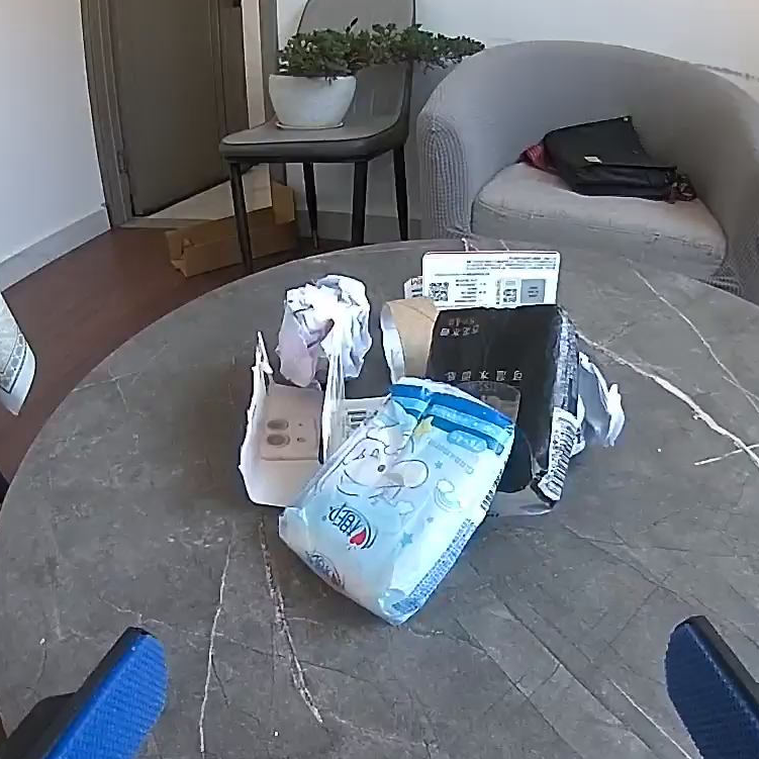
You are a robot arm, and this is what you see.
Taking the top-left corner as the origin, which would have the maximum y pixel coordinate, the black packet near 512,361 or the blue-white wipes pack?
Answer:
the blue-white wipes pack
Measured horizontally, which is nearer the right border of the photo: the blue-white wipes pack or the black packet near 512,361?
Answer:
the black packet
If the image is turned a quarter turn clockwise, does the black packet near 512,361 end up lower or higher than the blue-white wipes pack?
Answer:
lower
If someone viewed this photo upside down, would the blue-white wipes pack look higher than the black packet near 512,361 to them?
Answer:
yes
